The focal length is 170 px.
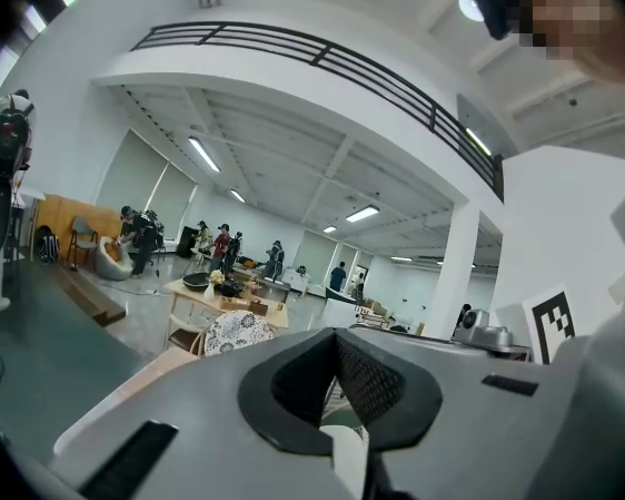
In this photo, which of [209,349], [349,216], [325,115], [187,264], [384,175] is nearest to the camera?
[209,349]

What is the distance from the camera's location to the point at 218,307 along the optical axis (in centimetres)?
151.9

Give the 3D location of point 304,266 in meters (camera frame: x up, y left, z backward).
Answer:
(-0.535, 0.270, -5.370)

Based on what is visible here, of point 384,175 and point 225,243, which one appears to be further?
point 225,243

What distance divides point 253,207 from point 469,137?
5.64 meters

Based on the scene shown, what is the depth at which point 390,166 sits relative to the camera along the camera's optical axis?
176.4 cm

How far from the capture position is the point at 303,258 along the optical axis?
211.90 inches

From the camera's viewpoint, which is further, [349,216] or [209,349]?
[349,216]

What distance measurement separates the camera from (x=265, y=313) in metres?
1.71

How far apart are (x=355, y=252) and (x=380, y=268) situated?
103.4cm

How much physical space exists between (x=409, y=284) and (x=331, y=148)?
524.5 cm

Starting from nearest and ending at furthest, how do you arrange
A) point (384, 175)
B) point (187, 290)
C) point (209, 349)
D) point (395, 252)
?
1. point (209, 349)
2. point (187, 290)
3. point (384, 175)
4. point (395, 252)

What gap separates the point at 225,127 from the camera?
6.751ft

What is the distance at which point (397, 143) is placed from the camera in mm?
1154

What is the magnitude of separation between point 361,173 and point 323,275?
3831mm

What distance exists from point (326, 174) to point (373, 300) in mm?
4435

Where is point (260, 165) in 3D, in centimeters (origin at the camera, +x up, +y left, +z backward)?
(164.3, 103.2, -305.0)

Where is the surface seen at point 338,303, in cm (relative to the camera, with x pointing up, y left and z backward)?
(-145.0, -69.1, -438.5)

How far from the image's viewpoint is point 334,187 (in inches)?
114.49

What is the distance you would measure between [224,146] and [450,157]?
3.28 m

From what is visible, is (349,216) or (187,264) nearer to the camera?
(349,216)

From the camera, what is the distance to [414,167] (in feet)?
4.30

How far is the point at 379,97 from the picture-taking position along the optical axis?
3.692 ft
